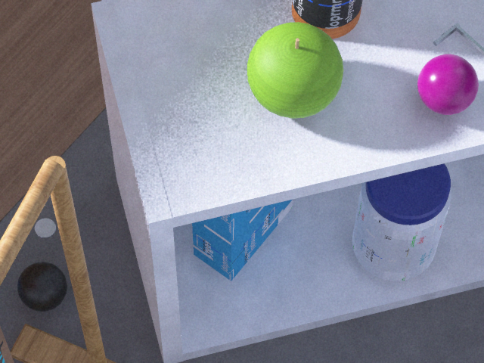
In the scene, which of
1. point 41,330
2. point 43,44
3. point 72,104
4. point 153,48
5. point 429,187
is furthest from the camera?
point 72,104

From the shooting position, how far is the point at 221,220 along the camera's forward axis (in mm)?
1262

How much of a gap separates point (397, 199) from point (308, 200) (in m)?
0.156

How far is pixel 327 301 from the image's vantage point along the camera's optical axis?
1356mm

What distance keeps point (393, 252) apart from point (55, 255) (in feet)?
0.996

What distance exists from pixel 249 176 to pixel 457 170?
36.6 centimetres

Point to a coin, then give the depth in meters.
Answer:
(44, 228), 1.400 meters

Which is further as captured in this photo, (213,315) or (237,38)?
(213,315)

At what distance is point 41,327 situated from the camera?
4.465 feet

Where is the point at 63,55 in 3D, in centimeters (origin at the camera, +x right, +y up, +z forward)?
(-21.5, 15.2, 189.3)

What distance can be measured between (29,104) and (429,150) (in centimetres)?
87.9

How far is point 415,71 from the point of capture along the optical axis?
1136 mm

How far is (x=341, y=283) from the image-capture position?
4.472 ft

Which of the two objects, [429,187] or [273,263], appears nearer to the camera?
[429,187]

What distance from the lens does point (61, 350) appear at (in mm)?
1339

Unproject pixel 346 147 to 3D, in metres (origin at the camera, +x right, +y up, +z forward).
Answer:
(0.074, 0.024, 1.109)

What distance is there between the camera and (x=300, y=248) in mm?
1377

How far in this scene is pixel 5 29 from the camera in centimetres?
172.6
